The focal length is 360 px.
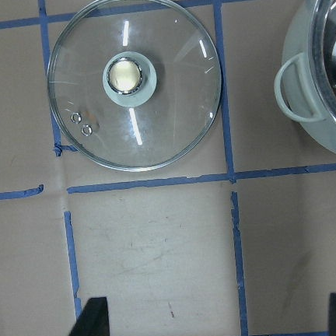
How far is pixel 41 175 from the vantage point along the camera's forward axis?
0.53m

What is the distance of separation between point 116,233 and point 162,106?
0.19 m

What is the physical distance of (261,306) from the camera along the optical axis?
1.666ft

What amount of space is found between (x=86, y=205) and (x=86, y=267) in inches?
3.63

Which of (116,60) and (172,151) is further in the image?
(172,151)

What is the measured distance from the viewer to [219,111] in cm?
49.4

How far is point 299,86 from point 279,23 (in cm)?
14.7

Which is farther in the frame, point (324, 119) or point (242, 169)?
point (242, 169)

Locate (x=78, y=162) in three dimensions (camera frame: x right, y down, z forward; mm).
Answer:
(-127, -7, 521)

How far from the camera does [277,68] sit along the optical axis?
479mm

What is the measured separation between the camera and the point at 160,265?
519 millimetres

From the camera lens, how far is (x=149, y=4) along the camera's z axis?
0.49 meters

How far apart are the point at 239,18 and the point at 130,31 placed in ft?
0.49

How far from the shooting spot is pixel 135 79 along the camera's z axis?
440mm

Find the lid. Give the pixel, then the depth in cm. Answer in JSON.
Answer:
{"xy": [169, 119], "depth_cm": 50.1}

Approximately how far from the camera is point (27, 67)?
517mm

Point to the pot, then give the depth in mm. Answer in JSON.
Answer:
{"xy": [303, 104], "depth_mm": 377}

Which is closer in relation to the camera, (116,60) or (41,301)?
(116,60)

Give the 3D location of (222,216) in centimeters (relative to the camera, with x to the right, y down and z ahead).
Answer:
(7.7, 6.9, 50.4)
